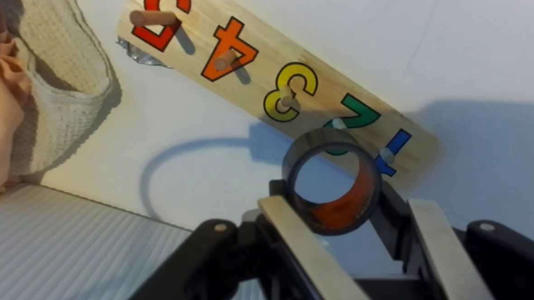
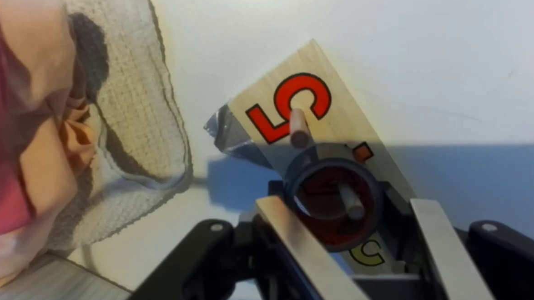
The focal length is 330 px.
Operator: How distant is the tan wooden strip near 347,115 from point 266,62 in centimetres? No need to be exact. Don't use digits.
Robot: five centimetres
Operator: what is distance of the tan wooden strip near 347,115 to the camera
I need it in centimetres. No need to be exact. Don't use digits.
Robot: seventeen centimetres
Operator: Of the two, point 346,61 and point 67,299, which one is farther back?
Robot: point 67,299
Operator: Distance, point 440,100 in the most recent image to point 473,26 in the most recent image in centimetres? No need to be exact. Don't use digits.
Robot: four centimetres
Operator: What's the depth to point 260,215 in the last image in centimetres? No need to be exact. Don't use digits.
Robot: twelve centimetres
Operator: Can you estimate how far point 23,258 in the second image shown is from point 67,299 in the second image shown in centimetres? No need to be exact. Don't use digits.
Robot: four centimetres
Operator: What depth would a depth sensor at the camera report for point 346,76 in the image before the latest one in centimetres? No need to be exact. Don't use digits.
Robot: twenty-two centimetres
